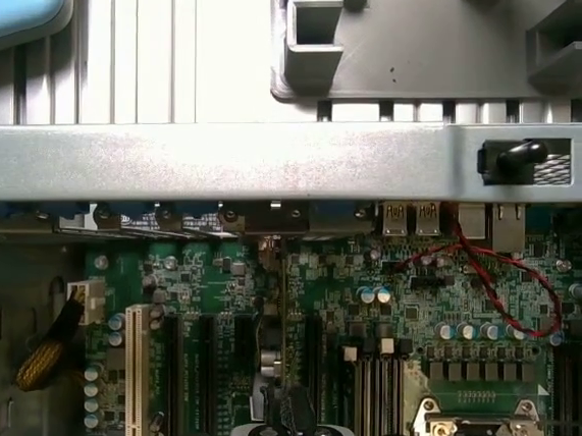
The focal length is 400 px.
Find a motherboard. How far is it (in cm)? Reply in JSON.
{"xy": [400, 345], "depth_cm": 21.7}
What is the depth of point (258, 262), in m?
0.237
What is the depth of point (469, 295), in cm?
23.3
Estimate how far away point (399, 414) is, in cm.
23.0
